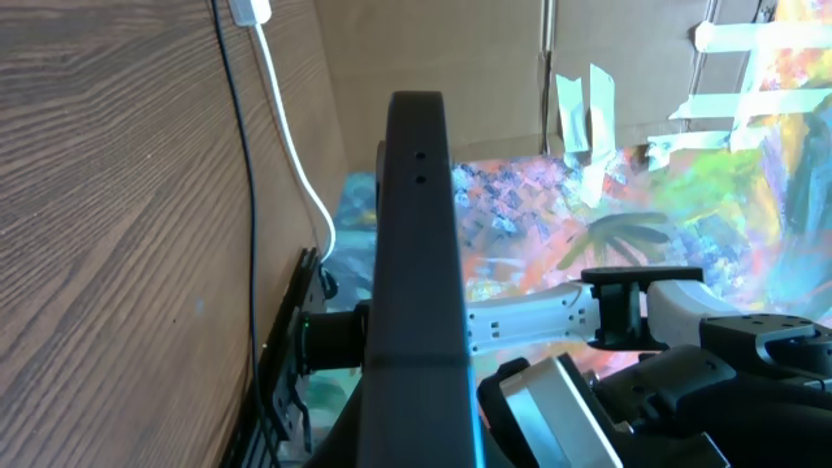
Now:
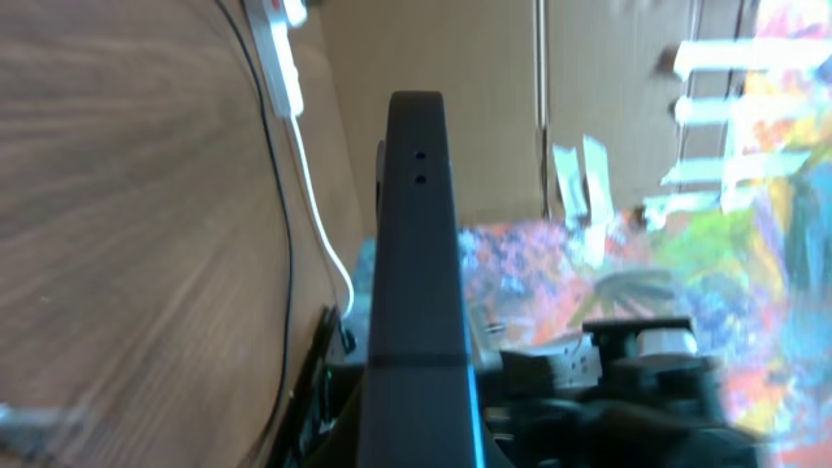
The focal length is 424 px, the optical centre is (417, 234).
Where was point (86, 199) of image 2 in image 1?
out of view
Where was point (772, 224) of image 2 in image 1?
[779, 165]
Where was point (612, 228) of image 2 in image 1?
[613, 166]
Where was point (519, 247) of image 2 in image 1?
[513, 185]
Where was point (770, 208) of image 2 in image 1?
[779, 149]
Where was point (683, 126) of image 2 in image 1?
[701, 54]
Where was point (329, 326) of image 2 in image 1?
[308, 271]
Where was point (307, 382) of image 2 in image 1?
[282, 333]
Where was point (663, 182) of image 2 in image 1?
[672, 117]
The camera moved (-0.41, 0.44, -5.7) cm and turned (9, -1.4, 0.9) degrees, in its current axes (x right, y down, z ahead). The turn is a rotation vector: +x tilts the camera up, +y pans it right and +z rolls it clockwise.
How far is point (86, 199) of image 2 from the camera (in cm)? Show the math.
Match in image 1: out of view, so can't triangulate
Depth: about 23.1 cm
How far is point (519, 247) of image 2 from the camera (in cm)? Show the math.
Match in image 1: (513, 185)
Lens distortion: small
Corrected for the turn = (513, 185) rotated by (-9, 1.4, -0.9) degrees = (523, 250)
Parallax in x = 523 - 519 = 4 px, too small to triangulate
Depth: about 107.8 cm
